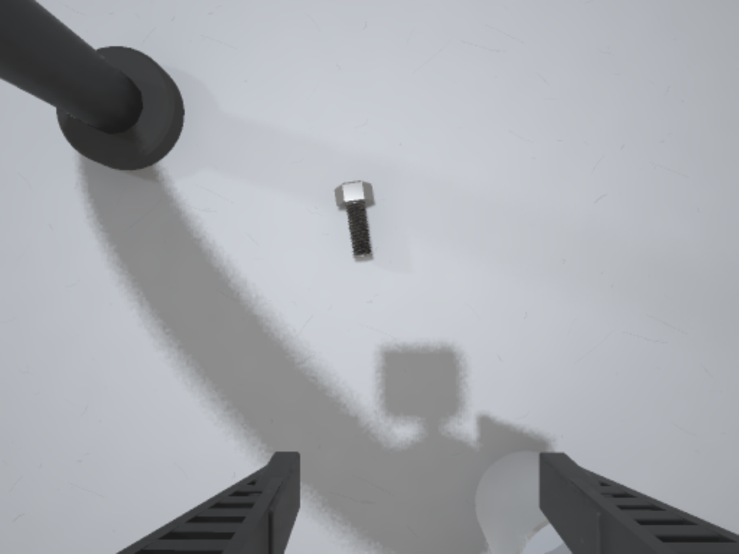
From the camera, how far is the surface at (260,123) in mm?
337 millimetres
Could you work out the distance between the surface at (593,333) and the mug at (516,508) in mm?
145 millimetres
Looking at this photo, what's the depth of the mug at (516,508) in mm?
271 millimetres
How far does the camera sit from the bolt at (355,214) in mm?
317 millimetres
